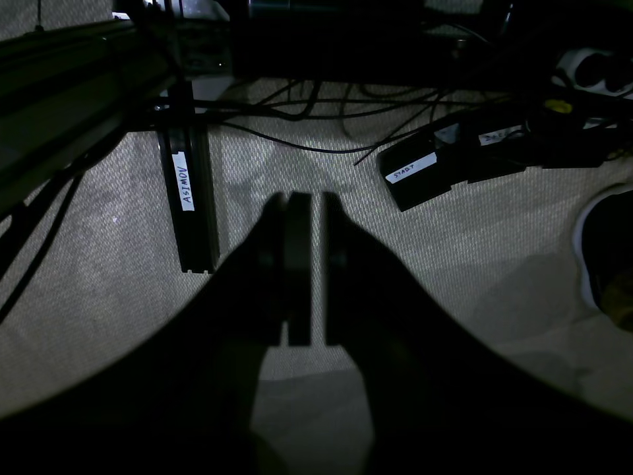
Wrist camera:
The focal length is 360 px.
Query: Tell me the distance from the viewpoint to the labelled black post at pixel (x=182, y=181). Roughly is fine.
Result: About 58 cm.
Query: Camera-to-point (x=79, y=326) range? Roughly is fine.
Result: About 76 cm.
Query: Please tell me the depth of the labelled black box at pixel (x=415, y=175) as seen from the camera. Roughly is fine.
Result: About 57 cm.
Query: is point (x=227, y=227) nearer to camera compared to point (x=347, y=116)
Result: Nope.
